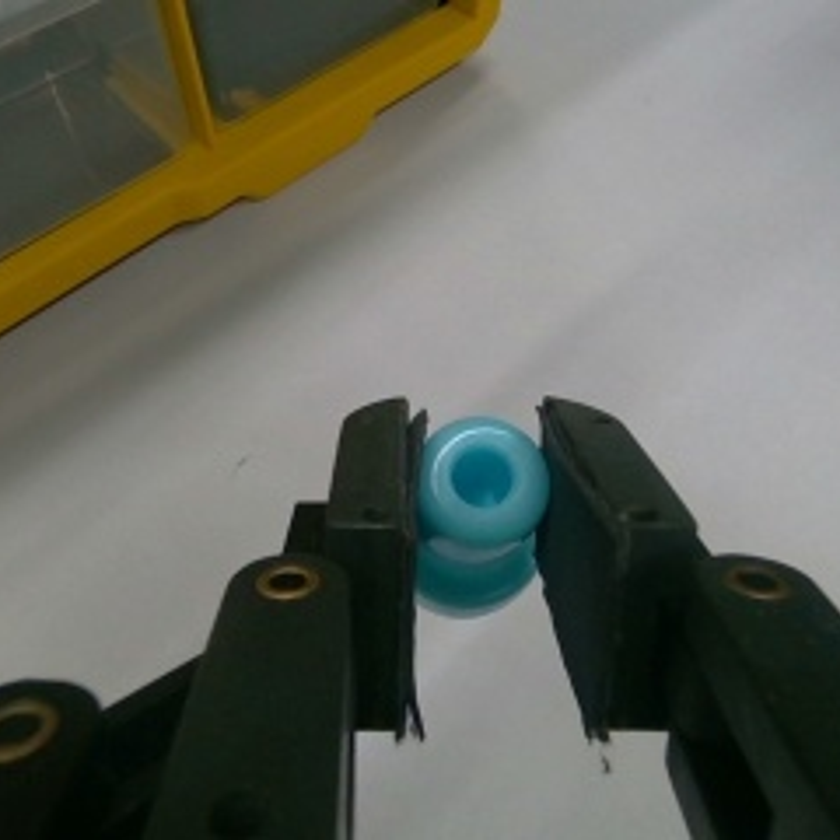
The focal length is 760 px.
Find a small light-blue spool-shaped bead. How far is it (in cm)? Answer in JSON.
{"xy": [481, 512], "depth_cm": 9.1}
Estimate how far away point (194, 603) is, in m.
0.206
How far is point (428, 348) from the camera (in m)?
0.249
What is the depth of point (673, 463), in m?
0.231
